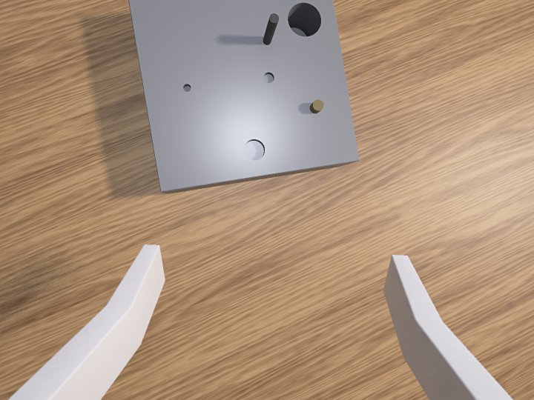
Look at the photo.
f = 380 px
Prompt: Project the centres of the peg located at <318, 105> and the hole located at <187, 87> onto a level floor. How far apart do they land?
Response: approx. 8 cm

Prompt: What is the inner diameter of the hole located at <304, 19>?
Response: approx. 2 cm

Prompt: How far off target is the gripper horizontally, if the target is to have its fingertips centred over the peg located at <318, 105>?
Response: approx. 10 cm

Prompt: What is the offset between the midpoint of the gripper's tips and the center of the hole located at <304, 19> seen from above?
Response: approx. 15 cm

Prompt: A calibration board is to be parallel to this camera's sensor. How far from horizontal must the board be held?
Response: approx. 8°

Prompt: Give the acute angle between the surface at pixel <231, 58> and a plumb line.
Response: approx. 90°

